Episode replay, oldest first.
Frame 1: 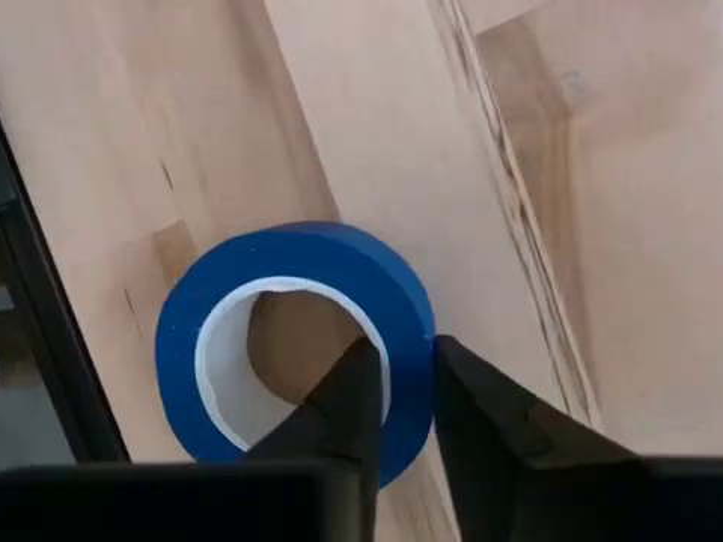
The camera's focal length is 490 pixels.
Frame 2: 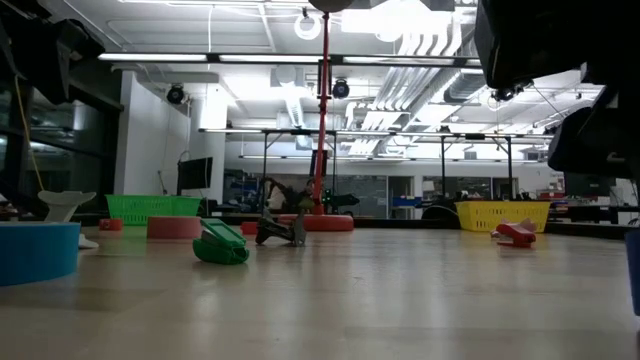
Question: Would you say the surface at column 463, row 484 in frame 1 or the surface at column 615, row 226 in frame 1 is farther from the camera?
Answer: The surface at column 615, row 226 in frame 1

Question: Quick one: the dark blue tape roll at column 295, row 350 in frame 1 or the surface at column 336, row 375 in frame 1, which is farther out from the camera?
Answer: The dark blue tape roll at column 295, row 350 in frame 1

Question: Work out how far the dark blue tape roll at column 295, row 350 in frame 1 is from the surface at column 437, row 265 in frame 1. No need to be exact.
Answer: ~4 cm

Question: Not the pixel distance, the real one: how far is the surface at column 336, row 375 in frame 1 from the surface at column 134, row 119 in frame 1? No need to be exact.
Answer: ~10 cm

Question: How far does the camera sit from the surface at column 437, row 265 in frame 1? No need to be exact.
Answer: ~12 cm

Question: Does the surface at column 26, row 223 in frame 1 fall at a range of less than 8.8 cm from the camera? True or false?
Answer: False

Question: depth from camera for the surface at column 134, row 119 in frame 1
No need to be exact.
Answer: ~13 cm

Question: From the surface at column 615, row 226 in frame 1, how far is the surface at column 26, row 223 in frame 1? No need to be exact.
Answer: ~16 cm

